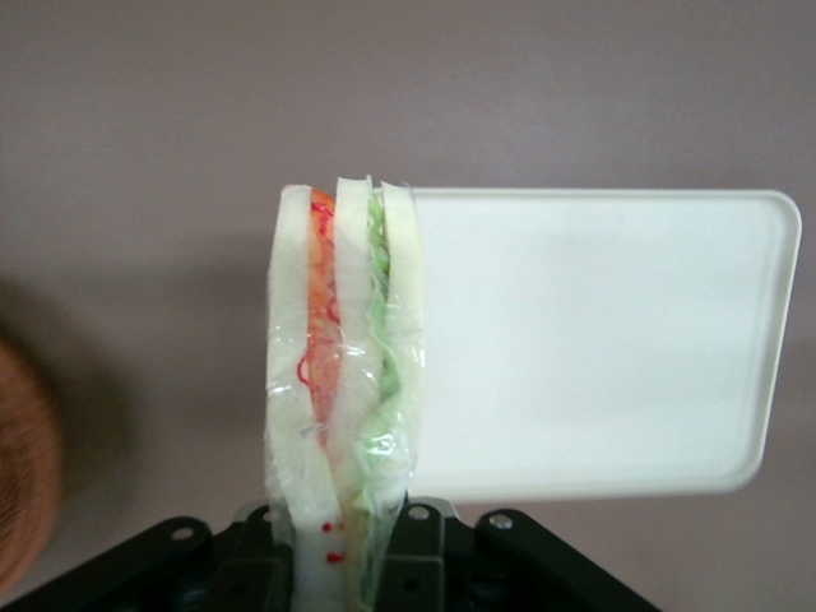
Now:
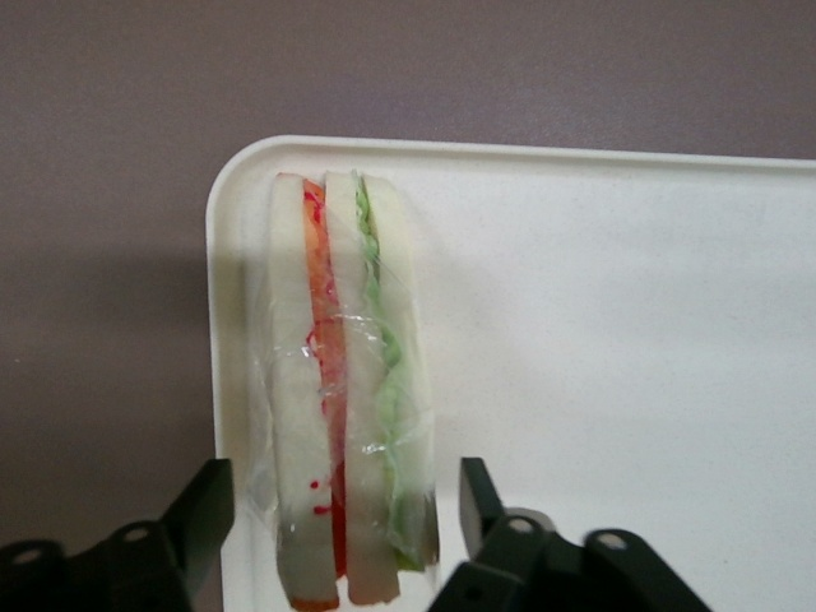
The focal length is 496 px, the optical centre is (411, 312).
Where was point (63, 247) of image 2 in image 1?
[249, 253]
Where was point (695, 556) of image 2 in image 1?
[599, 414]
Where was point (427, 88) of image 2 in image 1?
[442, 162]
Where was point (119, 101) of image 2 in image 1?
[280, 175]
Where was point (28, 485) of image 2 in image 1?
[229, 384]
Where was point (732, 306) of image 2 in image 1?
[611, 271]
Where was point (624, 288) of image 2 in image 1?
[551, 264]
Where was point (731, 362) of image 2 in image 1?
[612, 302]
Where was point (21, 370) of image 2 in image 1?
[226, 320]
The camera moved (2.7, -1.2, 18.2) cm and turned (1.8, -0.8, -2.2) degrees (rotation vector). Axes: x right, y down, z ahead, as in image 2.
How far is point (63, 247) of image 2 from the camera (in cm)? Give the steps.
Match in image 1: (249, 253)
Lens distortion: small
Without the rotation = (249, 253) rotated by (-1.8, 0.8, 2.2) degrees = (259, 263)
Disparity in x = 259 - 63 = 196 px
Pixels from centre = 259 - 411 = -152 px
Depth = (focal length * move right - pixels from centre * move ahead) / disparity = (496 * 2.7 - (-152) * 18.2) / 196 = (1339.2 - (-2766.4)) / 196 = 4105.6 / 196 = 20.9 cm
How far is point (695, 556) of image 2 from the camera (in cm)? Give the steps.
Match in image 1: (599, 414)
Lens distortion: small
Without the rotation = (599, 414) rotated by (-1.8, 0.8, 2.2) degrees = (604, 438)
Disparity in y = 438 - 556 = -118 px
Pixels from centre = 438 - 312 = 126 px
Depth = (focal length * move down - pixels from centre * move ahead) / disparity = (496 * (-1.2) - 126 * 18.2) / (-118) = (-595.2 - 2293.2) / (-118) = -2888.4 / (-118) = 24.5 cm
